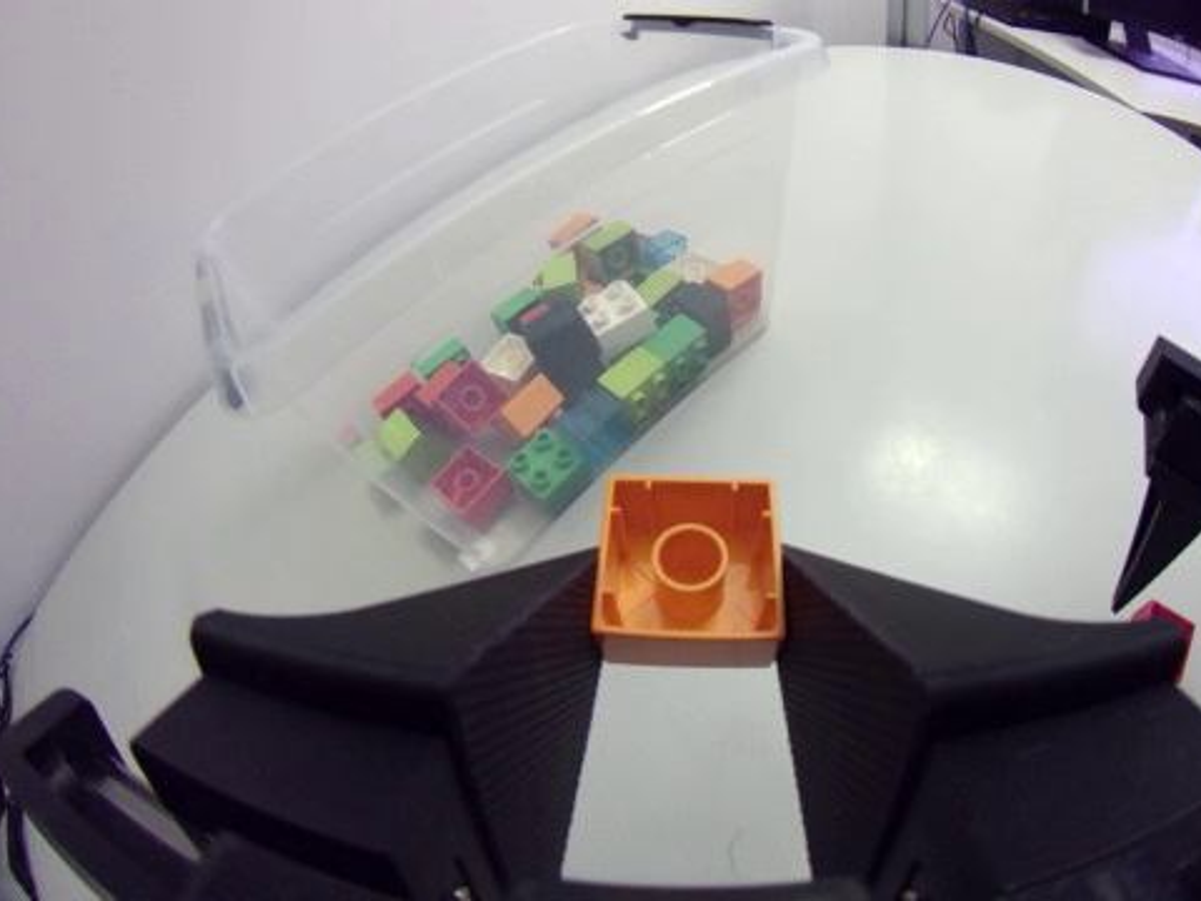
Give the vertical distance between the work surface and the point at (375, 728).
19.9 cm

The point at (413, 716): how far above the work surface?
20.0 cm

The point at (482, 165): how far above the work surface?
11.9 cm

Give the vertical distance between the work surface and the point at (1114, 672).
19.5 cm

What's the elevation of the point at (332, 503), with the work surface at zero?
0.0 cm

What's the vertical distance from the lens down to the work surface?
24.3 cm

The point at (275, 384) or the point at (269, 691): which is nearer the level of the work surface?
the point at (275, 384)

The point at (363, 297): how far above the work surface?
17.4 cm

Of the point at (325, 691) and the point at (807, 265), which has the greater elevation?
the point at (325, 691)

